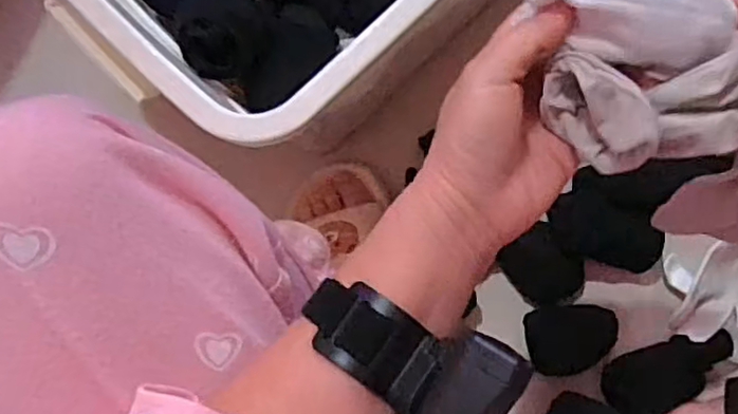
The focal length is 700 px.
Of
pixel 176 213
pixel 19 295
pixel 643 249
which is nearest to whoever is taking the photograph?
pixel 19 295

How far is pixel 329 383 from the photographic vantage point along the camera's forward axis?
304 millimetres

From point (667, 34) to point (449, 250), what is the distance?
146mm

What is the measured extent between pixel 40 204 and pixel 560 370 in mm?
535

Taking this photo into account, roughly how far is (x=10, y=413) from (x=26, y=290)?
55 mm

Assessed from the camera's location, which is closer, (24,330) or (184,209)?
(24,330)

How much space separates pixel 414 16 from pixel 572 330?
0.374 meters

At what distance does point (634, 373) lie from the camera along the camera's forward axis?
671 millimetres

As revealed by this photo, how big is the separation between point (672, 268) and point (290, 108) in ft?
1.436

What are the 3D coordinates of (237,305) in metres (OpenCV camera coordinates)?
(-0.062, 0.047, 0.345)

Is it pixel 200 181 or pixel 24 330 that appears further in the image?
pixel 200 181

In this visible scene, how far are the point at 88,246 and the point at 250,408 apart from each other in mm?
94

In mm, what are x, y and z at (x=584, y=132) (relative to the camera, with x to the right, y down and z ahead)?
(109, -38, 340)

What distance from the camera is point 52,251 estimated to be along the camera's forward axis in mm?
290

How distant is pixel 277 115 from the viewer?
1.537 feet

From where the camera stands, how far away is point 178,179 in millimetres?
329

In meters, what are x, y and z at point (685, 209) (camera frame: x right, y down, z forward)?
(0.180, 0.002, 0.379)

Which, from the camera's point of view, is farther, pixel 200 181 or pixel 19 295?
pixel 200 181

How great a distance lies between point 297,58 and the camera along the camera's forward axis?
1.895 ft

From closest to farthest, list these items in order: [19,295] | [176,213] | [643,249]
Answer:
[19,295]
[176,213]
[643,249]

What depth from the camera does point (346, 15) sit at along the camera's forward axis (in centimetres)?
59.4

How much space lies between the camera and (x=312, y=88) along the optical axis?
47.0 centimetres

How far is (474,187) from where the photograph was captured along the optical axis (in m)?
0.324
